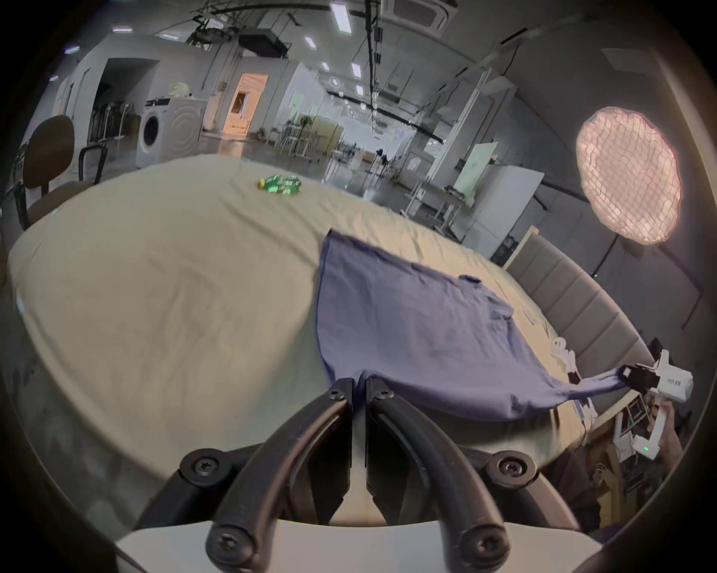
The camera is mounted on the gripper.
Q1. Find the distance between point 352,199 and the camera. Reply in plain English.
A1. I'd estimate 919 mm.

Q2. Find the depth of point 408,285. Reply in plain English.
A2. Point 408,285 sits about 458 mm away.

Q3. Depth difference? point 514,265 vs. point 413,260. Reply in plain English.
A3. Around 577 mm, I think.

Q4. Which object, point 298,206 or point 482,131, has more distance to the camera? Reply in plain English.
A4. Probably point 482,131.

Q5. Quick one: depth of point 421,185? Reply in plain English.
A5. That's 2919 mm.

Q6. Estimate the real-world distance between point 298,206 and point 482,131. Reply in plain English.
A6. ~6819 mm

